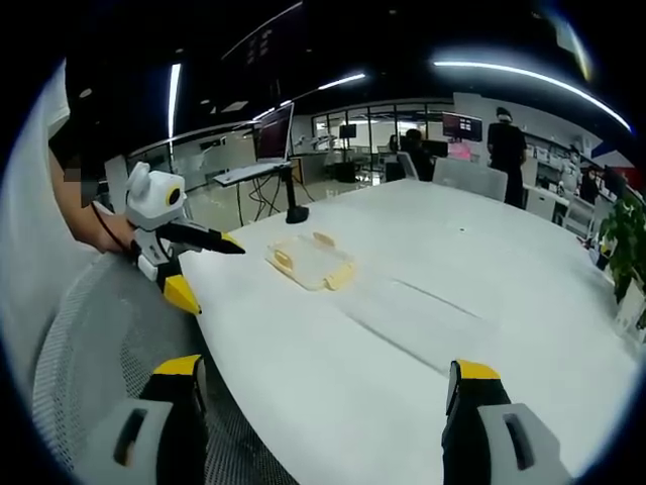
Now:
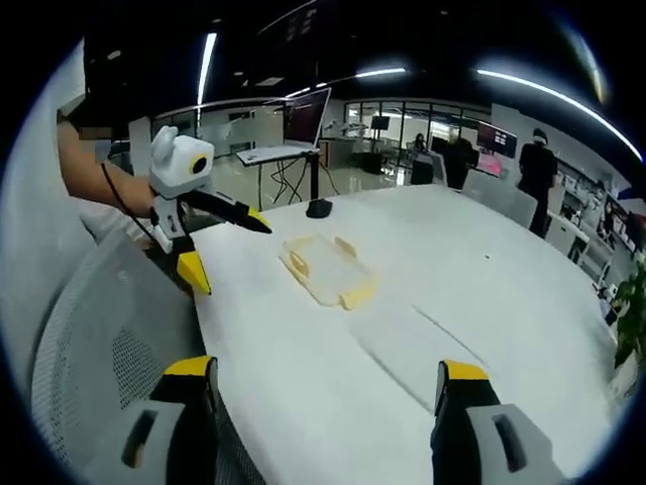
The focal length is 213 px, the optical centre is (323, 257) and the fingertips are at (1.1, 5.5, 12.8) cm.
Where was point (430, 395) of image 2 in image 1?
[425, 351]
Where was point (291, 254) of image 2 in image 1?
[275, 252]
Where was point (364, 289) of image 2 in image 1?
[347, 272]
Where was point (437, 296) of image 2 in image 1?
[419, 269]
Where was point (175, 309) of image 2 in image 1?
[172, 318]
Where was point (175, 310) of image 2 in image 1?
[172, 319]
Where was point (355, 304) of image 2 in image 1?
[340, 285]
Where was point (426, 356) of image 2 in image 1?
[415, 319]
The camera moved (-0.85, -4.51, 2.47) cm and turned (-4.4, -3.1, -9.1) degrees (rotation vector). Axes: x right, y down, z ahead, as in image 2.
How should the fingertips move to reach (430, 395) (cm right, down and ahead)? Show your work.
In image 1: (425, 351)
Lens distortion: too large to triangulate
Depth by eye ≈ 18.0 cm
Right of the camera ≈ 11.9 cm
Down from the camera ≈ 15.4 cm
Offset = (right, down, depth) - fingertips = (11.9, 15.4, 18.0) - (1.1, 5.5, 12.8) = (10.8, 9.9, 5.2) cm
Between the fingers? no
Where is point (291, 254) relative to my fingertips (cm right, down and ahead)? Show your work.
In image 1: (275, 252)
Lens distortion: small
With the camera's turn undone = (275, 252) rotated by (4.4, 3.1, 9.1) degrees = (289, 229)
Shift in y = 229 - 254 = -25 px
Pixels from centre = 229 - 257 = -28 px
Depth = (focal length × move down - pixels from centre × move ahead) / shift = (213 × (-4.51) - (-28) × 2.47) / (-25) = (-960.63 - (-69.16)) / (-25) = -891.47 / (-25) = 35.7 cm
Right of the camera ≈ -5.5 cm
Down from the camera ≈ -0.7 cm
Offset = (right, down, depth) - fingertips = (-5.5, -0.7, 35.7) - (1.1, 5.5, 12.8) = (-6.6, -6.2, 22.9) cm
Between the fingers? no
